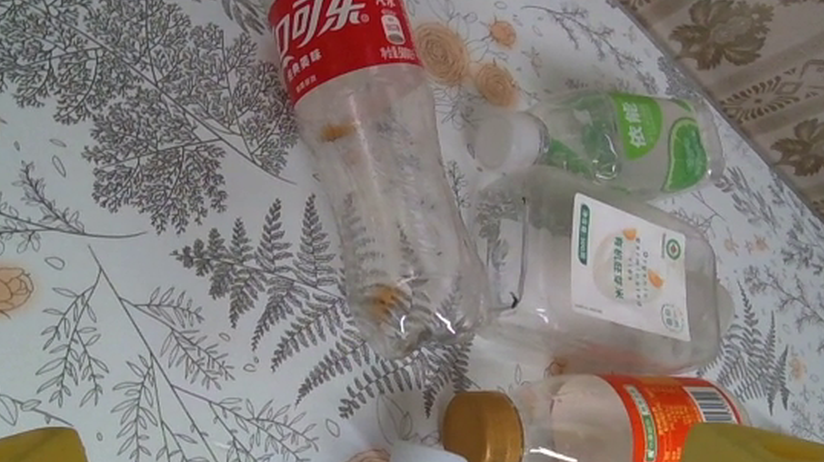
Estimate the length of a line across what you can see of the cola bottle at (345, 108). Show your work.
True size ≈ 5.9 cm
Opposite edges: (298, 122), (427, 84)
Apparent size = √((427 - 298)² + (122 - 84)²) = 134 px
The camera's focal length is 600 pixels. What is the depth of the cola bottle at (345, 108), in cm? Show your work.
Depth = focal length × true size / apparent size = 600 × 5.9 / 134 = 26.4 cm
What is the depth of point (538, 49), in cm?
38.6
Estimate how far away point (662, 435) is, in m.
0.276
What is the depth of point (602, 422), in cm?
27.1
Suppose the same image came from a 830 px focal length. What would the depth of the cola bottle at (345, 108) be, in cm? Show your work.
Depth = focal length × true size / apparent size = 830 × 5.9 / 134 = 36.5 cm
